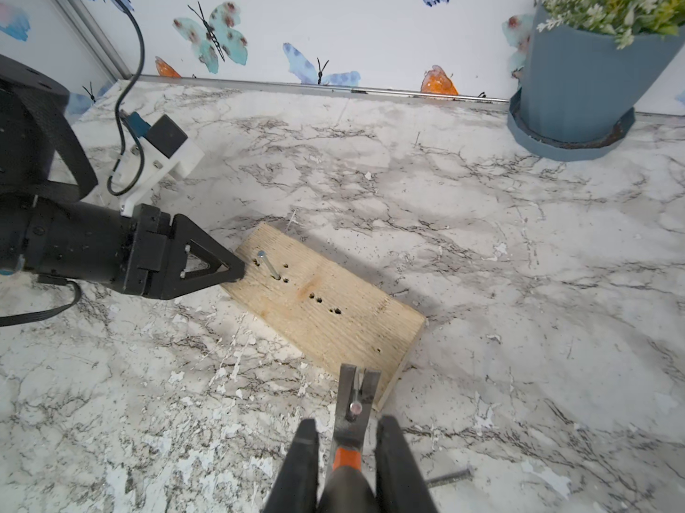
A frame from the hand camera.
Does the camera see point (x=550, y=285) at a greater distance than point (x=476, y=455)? Yes
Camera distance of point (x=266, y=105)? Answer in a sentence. By my estimate, point (x=266, y=105) is 0.521 meters from the camera.
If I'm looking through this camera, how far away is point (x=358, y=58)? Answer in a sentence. The image puts point (x=358, y=58) at a depth of 0.501 meters.
